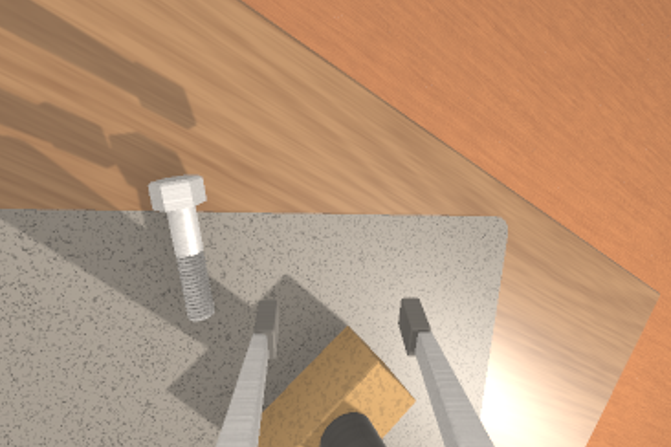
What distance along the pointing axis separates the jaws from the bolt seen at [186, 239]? 33 mm ahead.
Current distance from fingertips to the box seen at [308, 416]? 76 mm away.
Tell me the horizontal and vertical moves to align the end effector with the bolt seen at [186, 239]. Jog 61 mm left and 10 mm up.
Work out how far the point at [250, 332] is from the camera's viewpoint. Roughly 182 mm.
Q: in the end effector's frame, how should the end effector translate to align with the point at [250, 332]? Go 40 mm left and 50 mm down.
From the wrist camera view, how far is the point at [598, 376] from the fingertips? It measures 279 mm.
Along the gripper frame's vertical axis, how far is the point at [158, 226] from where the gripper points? Estimate: 9 mm up.
